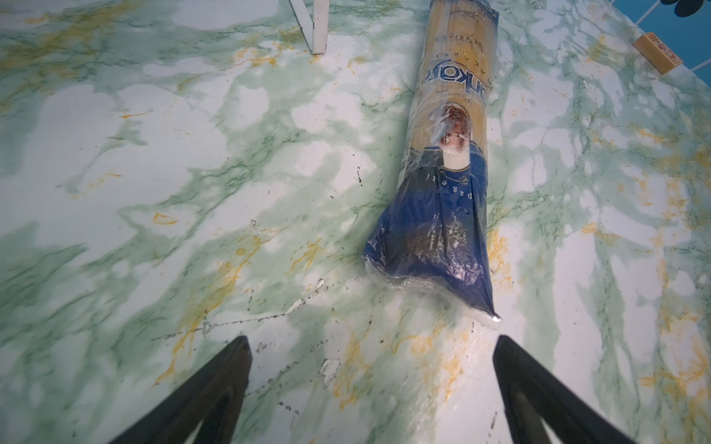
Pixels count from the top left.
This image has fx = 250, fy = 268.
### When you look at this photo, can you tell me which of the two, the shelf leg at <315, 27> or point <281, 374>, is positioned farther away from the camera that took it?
shelf leg at <315, 27>

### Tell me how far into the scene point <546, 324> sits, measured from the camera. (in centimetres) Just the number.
16.9

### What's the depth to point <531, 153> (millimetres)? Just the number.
228

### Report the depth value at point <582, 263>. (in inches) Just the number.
7.7

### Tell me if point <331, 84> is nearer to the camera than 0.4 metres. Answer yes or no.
yes

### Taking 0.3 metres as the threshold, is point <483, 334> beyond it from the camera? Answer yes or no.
no

